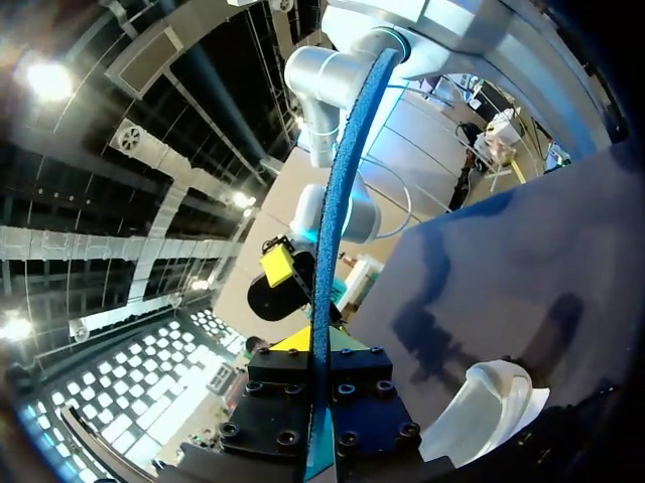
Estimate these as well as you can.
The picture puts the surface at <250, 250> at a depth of 238 cm.
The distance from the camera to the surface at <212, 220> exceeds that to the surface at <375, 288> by 461 cm.
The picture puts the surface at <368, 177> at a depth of 211 cm.
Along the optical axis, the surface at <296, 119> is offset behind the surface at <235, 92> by 241 cm.
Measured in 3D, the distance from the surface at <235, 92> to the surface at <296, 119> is 272 cm.
